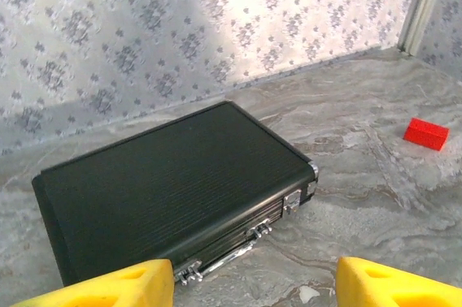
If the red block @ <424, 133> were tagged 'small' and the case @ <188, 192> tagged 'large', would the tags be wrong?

No.

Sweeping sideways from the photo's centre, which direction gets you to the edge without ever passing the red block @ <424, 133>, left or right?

Left.

